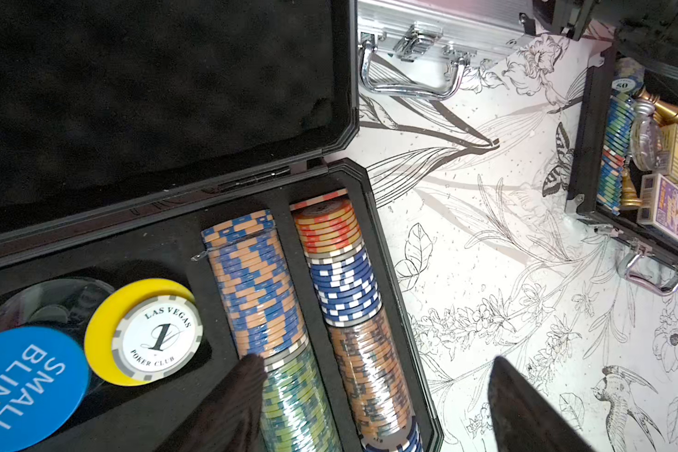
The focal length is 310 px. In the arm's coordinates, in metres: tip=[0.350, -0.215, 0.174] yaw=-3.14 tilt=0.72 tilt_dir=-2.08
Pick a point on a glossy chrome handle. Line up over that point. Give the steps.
Glossy chrome handle: at (396, 89)
Spot straight below the gripper: (309, 307)
Gap right in the picture ≈ 0.079 m
Gap up in the picture ≈ 0.167 m
Picture right, in the arm's axes = (cos(yaw), sin(yaw)) = (cos(-3.14), sin(-3.14)) = (-1.000, -0.002)
Picture up, in the arm's axes = (-sin(yaw), cos(yaw)) = (0.002, -1.000)
Move = gap right × picture right + gap up × picture up = 0.079 × (-1.000, -0.002) + 0.167 × (0.002, -1.000) = (-0.079, -0.167) m
New position = tip + move = (0.350, -0.215) + (-0.079, -0.167) = (0.271, -0.382) m
Distance to move = √((-0.079)² + (-0.167)²) = 0.185 m
Lined up to begin with (within 0.02 m)? 0.185 ≥ 0.02, so no
